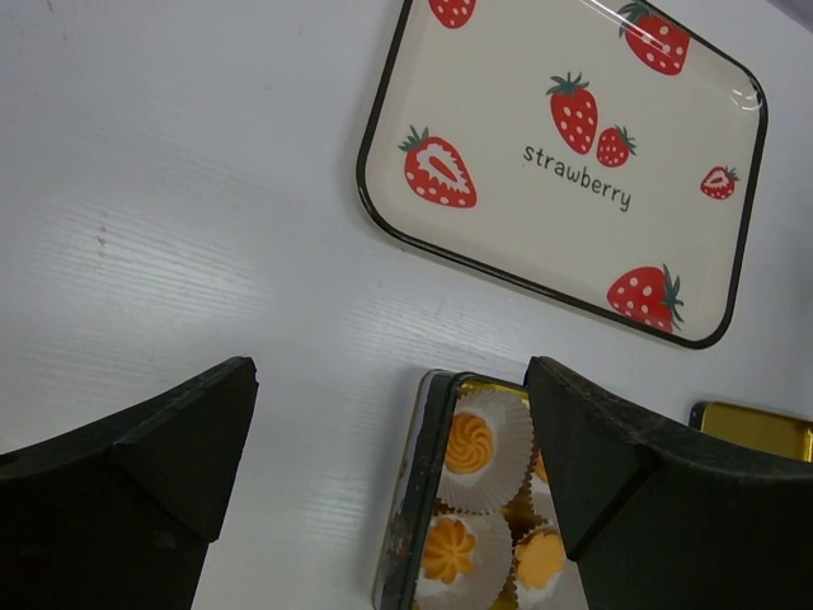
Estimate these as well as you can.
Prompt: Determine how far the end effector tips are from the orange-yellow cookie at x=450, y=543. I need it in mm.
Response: It's 237 mm.

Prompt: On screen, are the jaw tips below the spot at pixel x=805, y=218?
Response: Yes.

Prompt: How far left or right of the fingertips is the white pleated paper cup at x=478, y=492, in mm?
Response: 53 mm to the right.

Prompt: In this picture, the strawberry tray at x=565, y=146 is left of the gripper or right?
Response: Pretty sure it's right.

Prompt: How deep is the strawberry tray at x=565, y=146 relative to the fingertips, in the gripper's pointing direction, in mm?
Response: Looks like 267 mm.

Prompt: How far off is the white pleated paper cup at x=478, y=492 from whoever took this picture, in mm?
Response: 341 mm.

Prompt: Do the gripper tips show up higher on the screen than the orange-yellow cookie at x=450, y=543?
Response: Yes.

